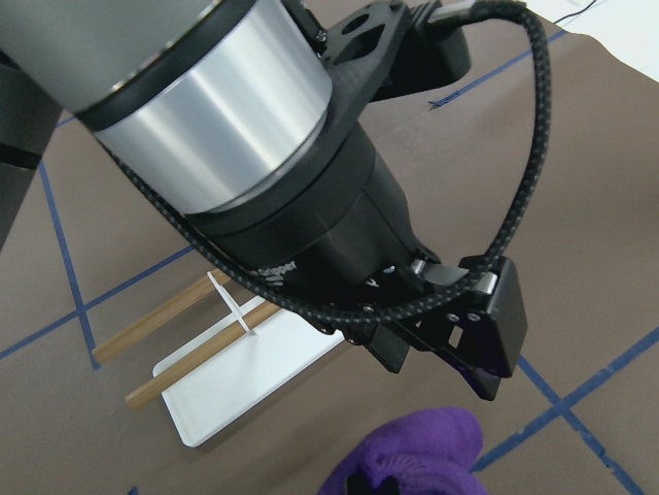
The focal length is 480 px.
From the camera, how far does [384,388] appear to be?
19.25 inches

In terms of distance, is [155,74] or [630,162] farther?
[630,162]

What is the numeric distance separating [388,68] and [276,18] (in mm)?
46

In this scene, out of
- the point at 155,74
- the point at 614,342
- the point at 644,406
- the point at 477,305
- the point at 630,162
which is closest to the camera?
the point at 155,74

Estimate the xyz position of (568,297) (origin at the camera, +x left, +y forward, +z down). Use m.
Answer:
(-0.251, 0.503, 0.054)

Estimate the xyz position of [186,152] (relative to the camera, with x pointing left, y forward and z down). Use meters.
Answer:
(0.045, 0.148, -0.029)

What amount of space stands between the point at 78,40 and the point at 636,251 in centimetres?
56.0

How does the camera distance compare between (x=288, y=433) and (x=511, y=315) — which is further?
(x=288, y=433)

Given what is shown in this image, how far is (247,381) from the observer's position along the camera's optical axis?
20.56 inches

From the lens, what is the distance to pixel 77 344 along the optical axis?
1.943ft

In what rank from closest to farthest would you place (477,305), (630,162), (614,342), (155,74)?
(155,74) < (477,305) < (614,342) < (630,162)

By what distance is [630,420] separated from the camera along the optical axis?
0.43m

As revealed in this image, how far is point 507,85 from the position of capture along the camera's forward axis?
27.14 inches

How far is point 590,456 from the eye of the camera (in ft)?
1.38

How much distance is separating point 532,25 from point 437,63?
56mm

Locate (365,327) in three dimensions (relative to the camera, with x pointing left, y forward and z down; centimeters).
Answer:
(-1.7, 23.5, 4.0)

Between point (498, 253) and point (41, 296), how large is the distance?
2.147 ft

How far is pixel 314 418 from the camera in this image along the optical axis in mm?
487

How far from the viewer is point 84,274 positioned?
0.65 meters

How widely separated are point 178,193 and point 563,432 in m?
0.43

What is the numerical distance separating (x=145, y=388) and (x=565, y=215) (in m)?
0.49

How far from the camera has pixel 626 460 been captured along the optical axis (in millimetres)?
414

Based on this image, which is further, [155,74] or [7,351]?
[7,351]
